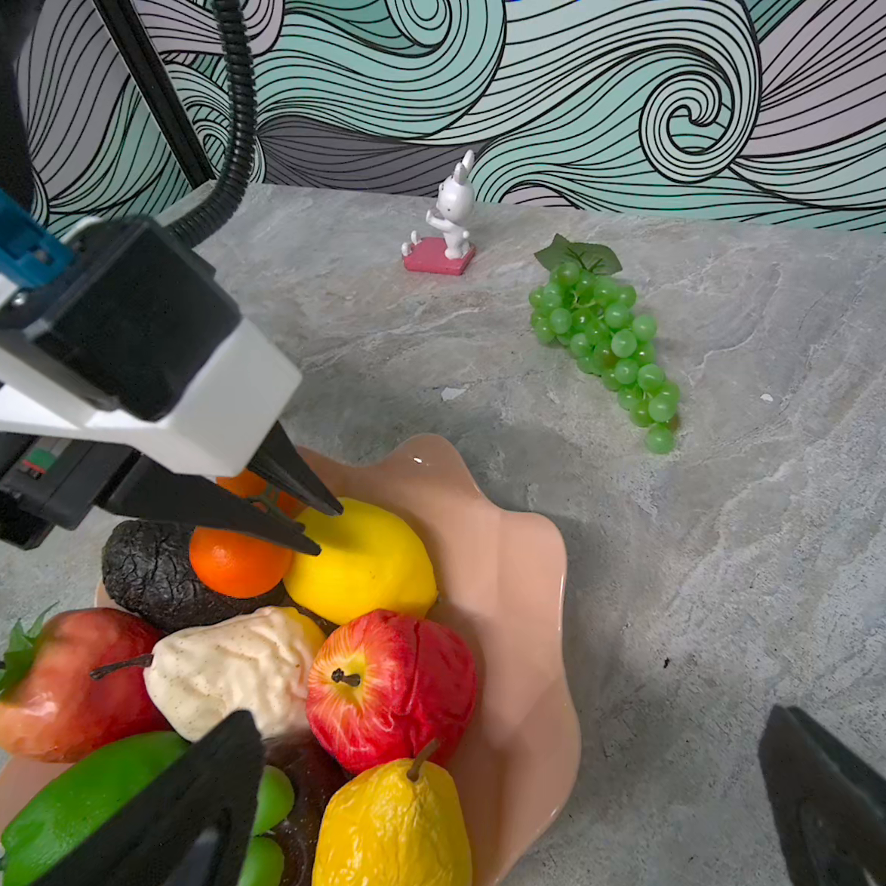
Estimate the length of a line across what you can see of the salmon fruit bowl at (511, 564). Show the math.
True span ≈ 19.4 cm
Edge pixels: (411, 438), (553, 819)
Span in the image = √((553 − 411)² + (819 − 438)²) = 407 px
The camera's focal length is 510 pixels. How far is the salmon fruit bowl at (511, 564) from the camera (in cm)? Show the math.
Distance from the camera = focal length × true span / span in the image = 510 × 19.4 / 407 = 24.3 cm
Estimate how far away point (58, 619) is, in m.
0.216
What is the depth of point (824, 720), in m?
0.251
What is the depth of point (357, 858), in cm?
16.0
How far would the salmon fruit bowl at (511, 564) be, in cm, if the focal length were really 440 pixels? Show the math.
Distance from the camera = focal length × true span / span in the image = 440 × 19.4 / 407 = 21.0 cm
